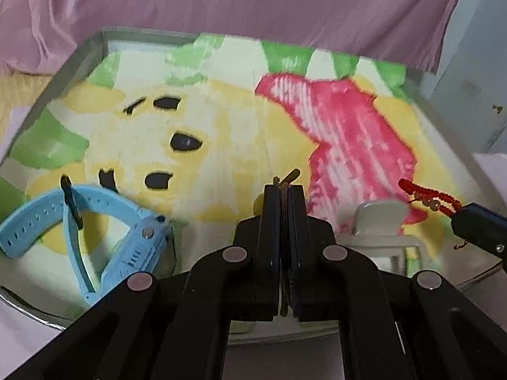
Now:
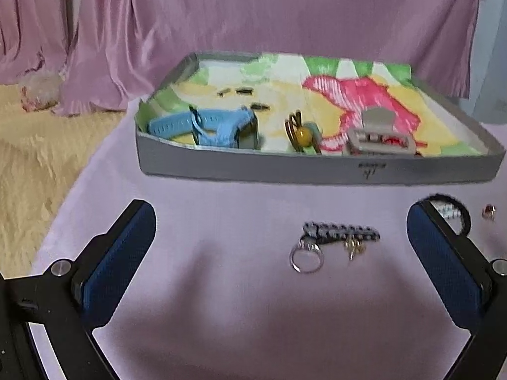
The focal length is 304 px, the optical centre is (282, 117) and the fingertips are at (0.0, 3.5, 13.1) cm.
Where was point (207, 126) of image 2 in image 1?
[89, 209]
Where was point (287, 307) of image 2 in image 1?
out of view
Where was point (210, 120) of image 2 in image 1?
[94, 203]
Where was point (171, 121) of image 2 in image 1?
[36, 211]
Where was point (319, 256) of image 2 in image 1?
out of view
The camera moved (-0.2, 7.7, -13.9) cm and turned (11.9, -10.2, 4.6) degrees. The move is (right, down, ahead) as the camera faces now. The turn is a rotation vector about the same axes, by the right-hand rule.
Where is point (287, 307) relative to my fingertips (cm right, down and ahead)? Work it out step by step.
Match in image 1: out of view, so can't triangulate
Depth ≈ 13.8 cm
Right of the camera ≈ 0.3 cm
Down from the camera ≈ 10.1 cm
Offset = (right, down, depth) − fingertips = (0.3, 10.1, 13.8) − (0.0, 3.5, 13.1) = (0.3, 6.6, 0.7) cm
Between the fingers? no
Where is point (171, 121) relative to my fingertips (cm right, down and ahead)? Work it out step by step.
Match in image 1: (36, 211)
Lens distortion: too large to triangulate
Depth ≈ 25.5 cm
Right of the camera ≈ -9.7 cm
Down from the camera ≈ 0.4 cm
Offset = (right, down, depth) − fingertips = (-9.7, 0.4, 25.5) − (0.0, 3.5, 13.1) = (-9.7, -3.1, 12.4) cm
Between the fingers? no
